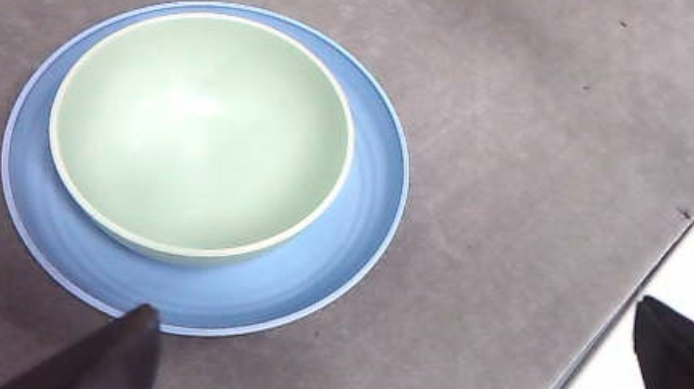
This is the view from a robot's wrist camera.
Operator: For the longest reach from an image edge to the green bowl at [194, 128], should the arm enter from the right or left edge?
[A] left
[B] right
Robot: [B] right
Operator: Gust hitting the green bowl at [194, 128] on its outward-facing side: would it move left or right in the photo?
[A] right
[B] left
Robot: [A] right
